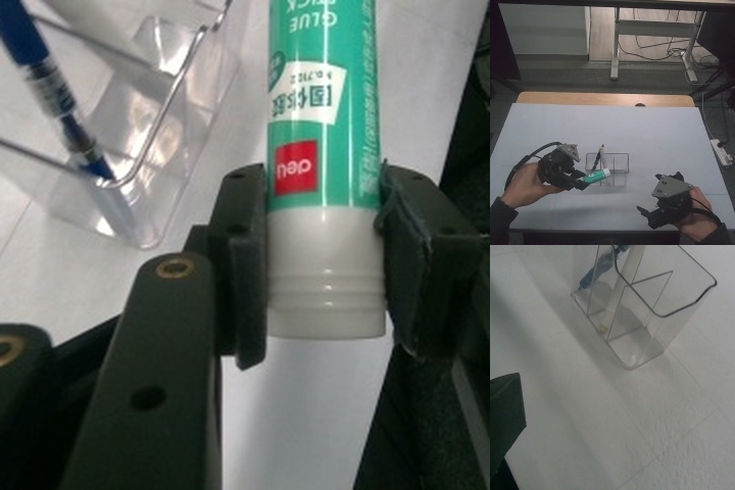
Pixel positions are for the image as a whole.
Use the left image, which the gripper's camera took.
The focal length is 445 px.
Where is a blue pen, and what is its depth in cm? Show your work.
Pixel: (52, 86)
Opposite edges: (34, 97), (65, 80)
Apparent span = sqrt((65 - 34)**2 + (97 - 80)**2) = 35 px
True span ~ 1.1 cm
Depth = focal length * true span / apparent span = 445 * 1.1 / 35 = 14.0 cm
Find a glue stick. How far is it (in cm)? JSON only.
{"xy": [321, 153], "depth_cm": 9.5}
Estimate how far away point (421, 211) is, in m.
0.082
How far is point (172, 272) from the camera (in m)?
0.074
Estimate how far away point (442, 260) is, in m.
0.075
